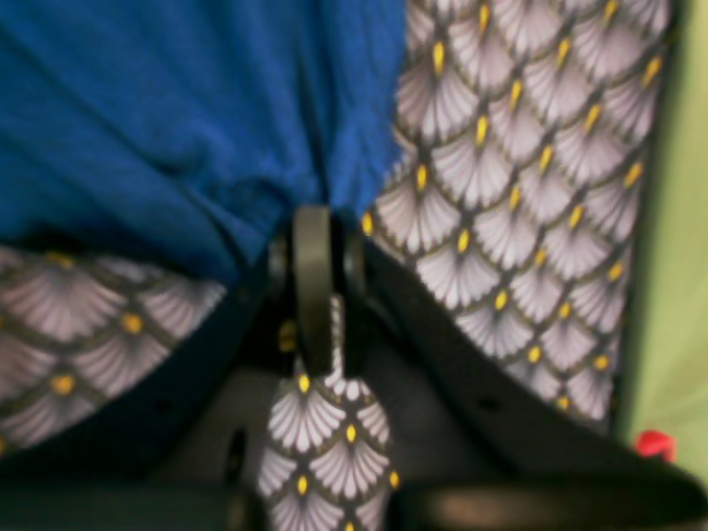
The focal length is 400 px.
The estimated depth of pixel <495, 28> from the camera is 0.15 meters.
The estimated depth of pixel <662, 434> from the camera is 0.21 meters.
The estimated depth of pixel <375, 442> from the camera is 0.16 meters.
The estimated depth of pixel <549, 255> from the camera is 0.17 meters.
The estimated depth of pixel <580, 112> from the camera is 0.17 meters.
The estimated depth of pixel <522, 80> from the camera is 0.16 meters.
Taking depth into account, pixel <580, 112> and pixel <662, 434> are 0.16 meters apart.
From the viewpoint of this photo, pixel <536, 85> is 0.16 meters away.
